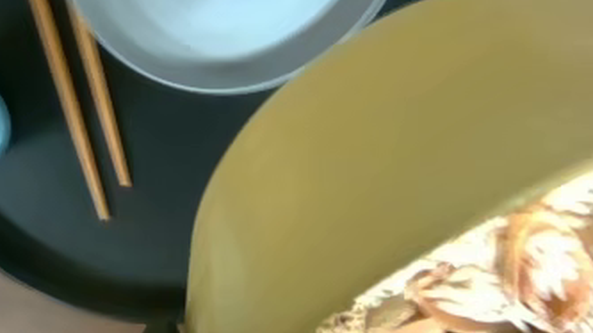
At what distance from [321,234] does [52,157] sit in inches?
12.31

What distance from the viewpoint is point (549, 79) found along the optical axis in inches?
2.86

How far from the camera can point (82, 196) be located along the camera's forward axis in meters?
0.35

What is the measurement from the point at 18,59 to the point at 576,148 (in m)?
0.34

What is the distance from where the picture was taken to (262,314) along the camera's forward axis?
0.07 meters

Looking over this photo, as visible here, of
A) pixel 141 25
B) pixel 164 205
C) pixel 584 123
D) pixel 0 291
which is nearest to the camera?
pixel 584 123

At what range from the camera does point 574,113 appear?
0.220 ft

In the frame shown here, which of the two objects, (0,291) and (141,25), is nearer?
(141,25)

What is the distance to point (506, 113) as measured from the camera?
0.231ft

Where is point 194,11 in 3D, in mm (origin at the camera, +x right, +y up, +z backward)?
(-56, 86, -311)

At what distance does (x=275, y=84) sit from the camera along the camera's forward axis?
0.31 m

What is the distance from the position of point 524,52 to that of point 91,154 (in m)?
0.30

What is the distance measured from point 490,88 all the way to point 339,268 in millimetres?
29

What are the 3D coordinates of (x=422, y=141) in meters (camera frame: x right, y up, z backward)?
(0.014, 0.003, -0.072)

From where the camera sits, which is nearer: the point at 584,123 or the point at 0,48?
the point at 584,123

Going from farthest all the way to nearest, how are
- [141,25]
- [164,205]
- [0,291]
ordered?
[0,291]
[164,205]
[141,25]

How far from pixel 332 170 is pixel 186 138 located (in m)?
0.26

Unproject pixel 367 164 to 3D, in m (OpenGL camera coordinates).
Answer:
(0.008, 0.000, -0.074)

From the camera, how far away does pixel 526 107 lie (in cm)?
7.0

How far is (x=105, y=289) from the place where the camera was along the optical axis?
0.35 m

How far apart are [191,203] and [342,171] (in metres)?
0.27

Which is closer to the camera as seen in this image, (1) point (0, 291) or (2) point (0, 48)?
(2) point (0, 48)

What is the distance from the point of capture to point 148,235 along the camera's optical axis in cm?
34.7
